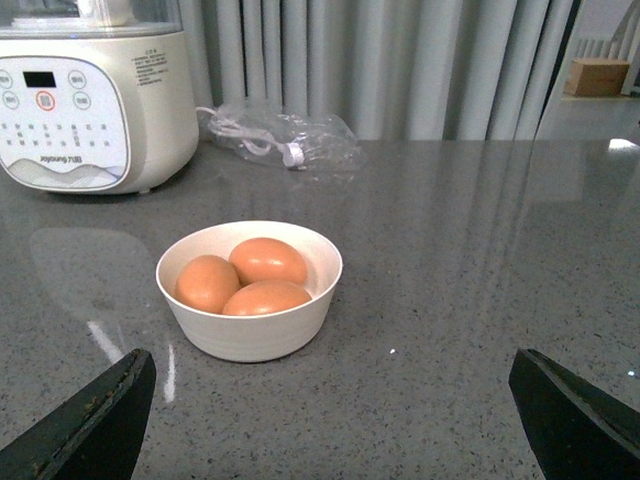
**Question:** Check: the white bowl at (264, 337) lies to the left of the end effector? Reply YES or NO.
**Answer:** YES

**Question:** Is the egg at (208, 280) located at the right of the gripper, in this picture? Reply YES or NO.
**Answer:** NO

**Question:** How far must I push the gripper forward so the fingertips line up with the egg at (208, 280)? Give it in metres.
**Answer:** 0.156 metres

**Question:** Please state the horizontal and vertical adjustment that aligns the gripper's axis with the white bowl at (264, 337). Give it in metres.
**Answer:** left 0.022 metres, down 0.089 metres

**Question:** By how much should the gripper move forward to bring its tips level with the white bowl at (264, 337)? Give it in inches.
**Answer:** 4.6 inches

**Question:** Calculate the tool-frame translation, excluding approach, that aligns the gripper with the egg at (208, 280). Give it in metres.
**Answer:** left 0.059 metres, down 0.077 metres

